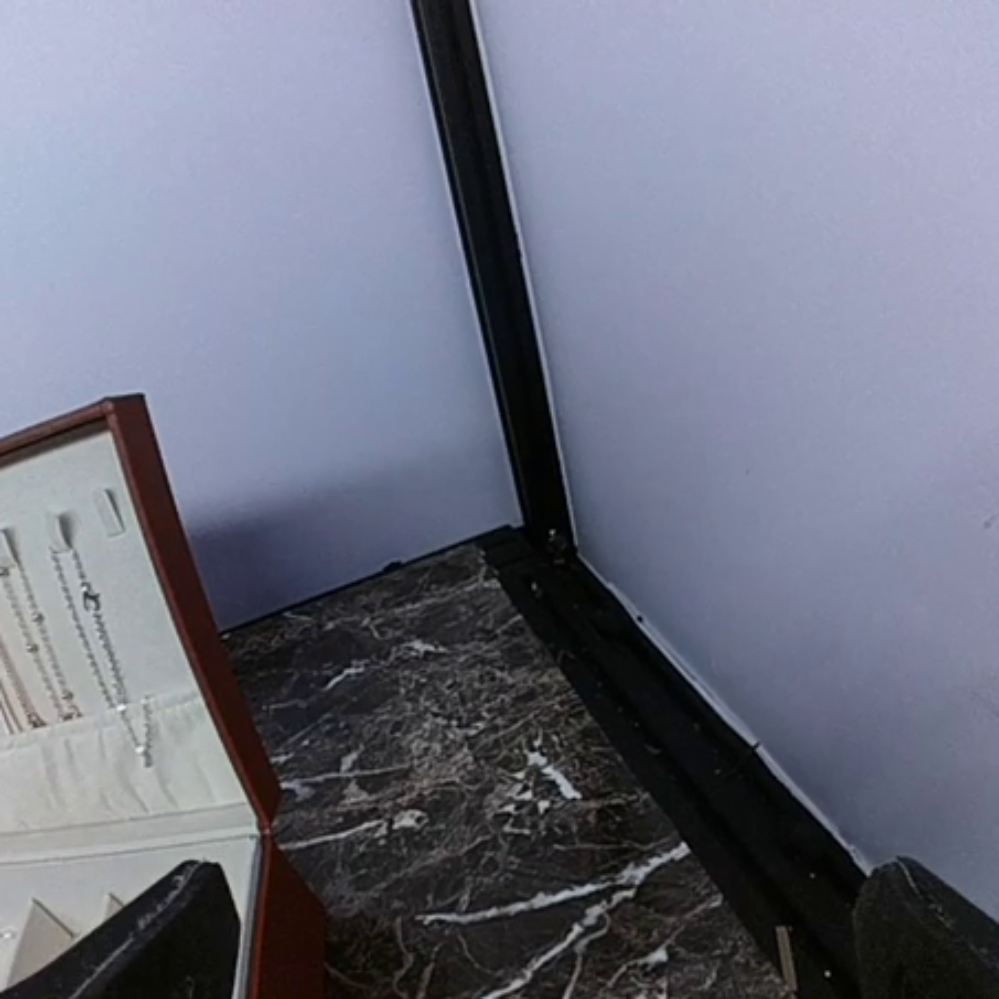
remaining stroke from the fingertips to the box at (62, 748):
13.6 centimetres
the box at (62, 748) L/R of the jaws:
left
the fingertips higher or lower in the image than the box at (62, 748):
lower
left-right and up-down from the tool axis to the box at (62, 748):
left by 20.3 centimetres, then down by 10.9 centimetres
